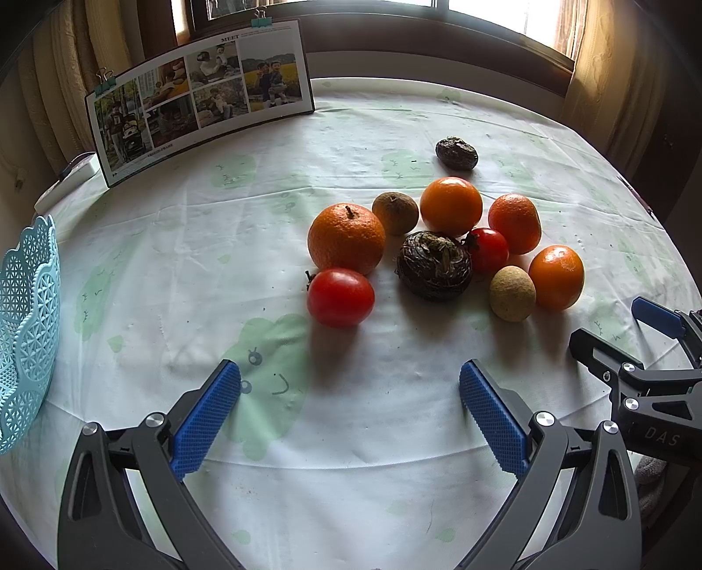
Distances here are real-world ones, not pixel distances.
line length the point at (250, 190) to the point at (565, 261) ... 219 millimeters.
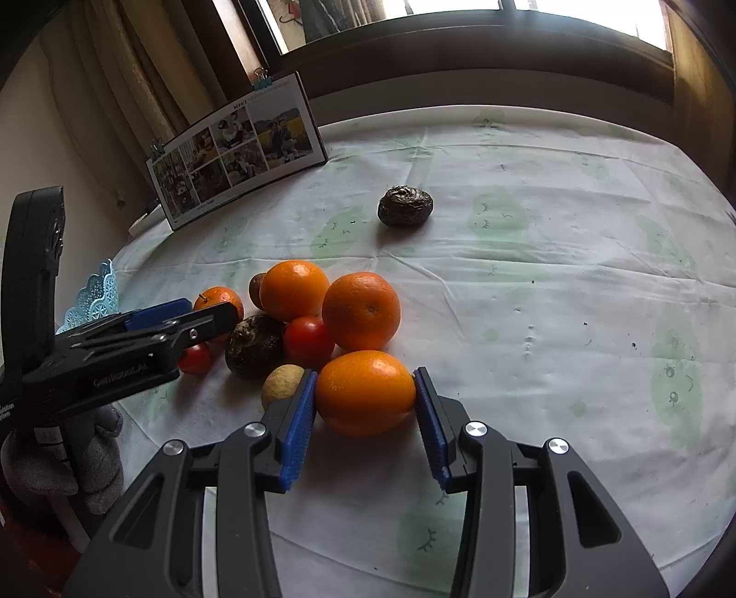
line length the point at (508, 145) to the point at (275, 100) ... 298 millimeters.
